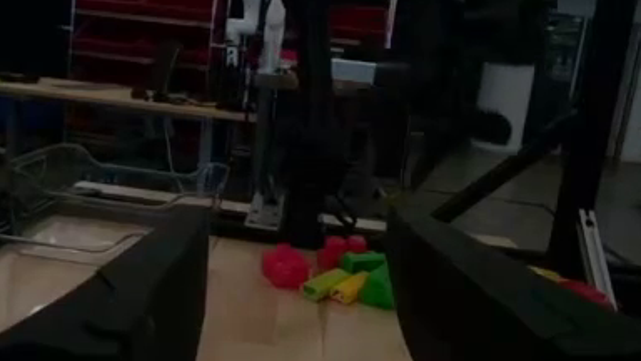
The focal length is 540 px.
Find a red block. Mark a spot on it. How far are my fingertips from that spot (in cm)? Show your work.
Where the fingertips would meet: at (304, 235), depth ≈ 11.0 cm
Red block: at (286, 268), depth ≈ 63.2 cm
Forward = object depth - fingertip depth = 63.2 - 11.0 = 52.2 cm
Right of the fingertips ≈ 2.7 cm
Down from the fingertips ≈ 13.0 cm
Total distance = √(forward² + right² + down²) = √(52.2² + 2.7² + 13.0²) = 53.9 cm
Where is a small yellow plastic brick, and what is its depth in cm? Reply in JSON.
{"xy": [344, 291], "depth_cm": 61.6}
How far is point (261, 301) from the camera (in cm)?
59.4
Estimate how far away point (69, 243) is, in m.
0.69
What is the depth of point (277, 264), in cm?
64.2
